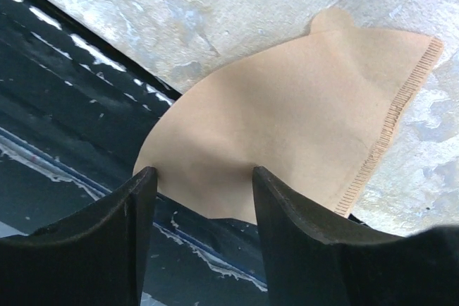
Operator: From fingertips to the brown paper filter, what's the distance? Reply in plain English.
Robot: The gap is 2 in.
